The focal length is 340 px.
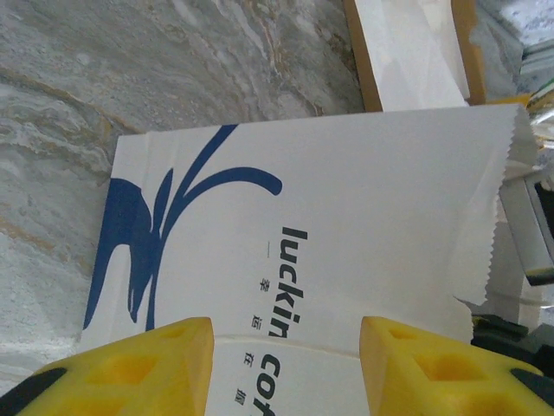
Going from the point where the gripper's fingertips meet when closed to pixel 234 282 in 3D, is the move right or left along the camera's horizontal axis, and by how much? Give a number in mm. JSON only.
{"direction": "left", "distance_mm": 27}

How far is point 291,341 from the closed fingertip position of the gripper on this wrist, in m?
0.07

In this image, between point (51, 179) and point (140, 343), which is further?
point (51, 179)

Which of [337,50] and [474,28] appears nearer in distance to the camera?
[337,50]

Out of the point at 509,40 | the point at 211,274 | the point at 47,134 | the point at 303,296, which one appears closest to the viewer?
the point at 303,296

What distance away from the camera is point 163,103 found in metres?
0.35

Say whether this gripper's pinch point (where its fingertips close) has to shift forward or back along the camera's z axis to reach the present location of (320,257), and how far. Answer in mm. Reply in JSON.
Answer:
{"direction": "forward", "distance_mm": 62}

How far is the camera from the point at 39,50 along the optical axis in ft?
0.96

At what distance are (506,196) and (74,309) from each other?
0.35 m

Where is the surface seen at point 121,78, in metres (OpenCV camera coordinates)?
(-0.154, -0.126, 0.326)

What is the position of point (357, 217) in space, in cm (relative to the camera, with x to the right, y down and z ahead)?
(3.3, 0.4, 14.8)

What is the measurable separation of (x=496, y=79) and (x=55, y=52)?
0.73 metres

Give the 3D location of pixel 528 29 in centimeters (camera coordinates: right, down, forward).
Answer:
(51.1, -37.1, 69.5)

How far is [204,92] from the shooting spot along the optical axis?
1.209 ft

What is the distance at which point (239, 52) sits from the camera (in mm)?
386

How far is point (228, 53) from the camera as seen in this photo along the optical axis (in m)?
0.38

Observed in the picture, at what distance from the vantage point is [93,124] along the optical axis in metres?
0.32

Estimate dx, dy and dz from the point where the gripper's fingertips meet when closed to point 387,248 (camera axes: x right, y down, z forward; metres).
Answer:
(0.042, -0.019, 0.046)

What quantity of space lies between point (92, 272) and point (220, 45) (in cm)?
27.2

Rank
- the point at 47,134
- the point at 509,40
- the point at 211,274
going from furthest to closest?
the point at 509,40
the point at 47,134
the point at 211,274

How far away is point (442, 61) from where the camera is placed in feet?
1.57

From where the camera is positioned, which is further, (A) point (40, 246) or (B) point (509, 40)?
(B) point (509, 40)

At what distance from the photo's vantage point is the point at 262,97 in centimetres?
40.5

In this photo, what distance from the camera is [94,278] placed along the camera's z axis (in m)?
0.30

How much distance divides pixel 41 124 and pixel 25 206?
0.241ft

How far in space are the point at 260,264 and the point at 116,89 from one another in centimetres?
25.5

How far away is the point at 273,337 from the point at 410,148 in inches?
4.12
